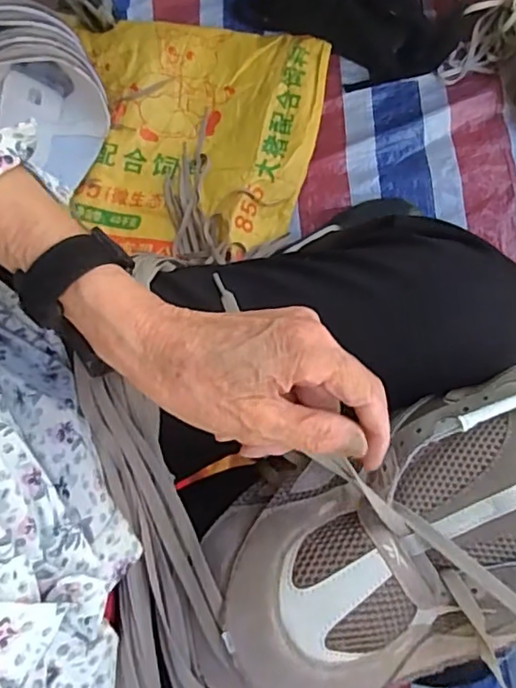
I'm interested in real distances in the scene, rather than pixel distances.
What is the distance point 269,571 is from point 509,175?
69.8cm

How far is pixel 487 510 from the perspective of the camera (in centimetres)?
31.2

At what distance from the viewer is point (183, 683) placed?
348 mm

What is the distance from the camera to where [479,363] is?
347 millimetres

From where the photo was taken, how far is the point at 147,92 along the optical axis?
867 mm

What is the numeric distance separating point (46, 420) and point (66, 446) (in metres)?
0.018

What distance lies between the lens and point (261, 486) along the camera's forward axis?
39.0cm

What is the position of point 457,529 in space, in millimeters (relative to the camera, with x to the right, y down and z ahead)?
(105, 94, 315)

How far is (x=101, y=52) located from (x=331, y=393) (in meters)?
0.831

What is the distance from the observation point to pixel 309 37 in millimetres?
840

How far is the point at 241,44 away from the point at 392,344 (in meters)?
0.726

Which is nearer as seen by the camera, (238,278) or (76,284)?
(76,284)

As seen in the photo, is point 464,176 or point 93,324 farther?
point 464,176

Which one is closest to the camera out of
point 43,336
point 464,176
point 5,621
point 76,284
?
point 5,621

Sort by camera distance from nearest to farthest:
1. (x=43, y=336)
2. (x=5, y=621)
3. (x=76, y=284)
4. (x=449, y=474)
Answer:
1. (x=5, y=621)
2. (x=76, y=284)
3. (x=449, y=474)
4. (x=43, y=336)

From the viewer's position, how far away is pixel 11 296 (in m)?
0.387

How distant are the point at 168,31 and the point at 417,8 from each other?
15.89 inches

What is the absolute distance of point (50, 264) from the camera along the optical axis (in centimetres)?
28.8

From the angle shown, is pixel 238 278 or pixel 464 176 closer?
pixel 238 278

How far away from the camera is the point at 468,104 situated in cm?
81.2

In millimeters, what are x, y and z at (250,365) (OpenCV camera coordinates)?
(-3, 8, 275)

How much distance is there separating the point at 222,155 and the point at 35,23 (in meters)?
0.316

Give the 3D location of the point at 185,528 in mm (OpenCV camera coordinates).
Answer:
(-40, 102, 356)
